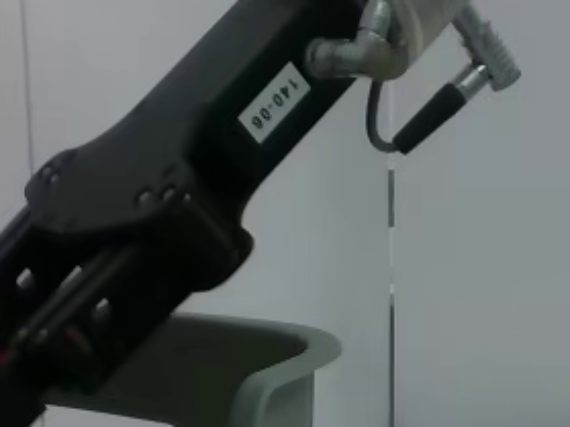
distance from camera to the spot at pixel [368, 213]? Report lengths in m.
0.920 m

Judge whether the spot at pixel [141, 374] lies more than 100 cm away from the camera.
No

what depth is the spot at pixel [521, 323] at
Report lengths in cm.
90.6 cm

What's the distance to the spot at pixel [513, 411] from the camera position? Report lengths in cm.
91.2 cm

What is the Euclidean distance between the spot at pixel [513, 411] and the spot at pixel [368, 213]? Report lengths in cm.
18.2 cm

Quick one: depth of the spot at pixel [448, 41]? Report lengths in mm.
919 mm

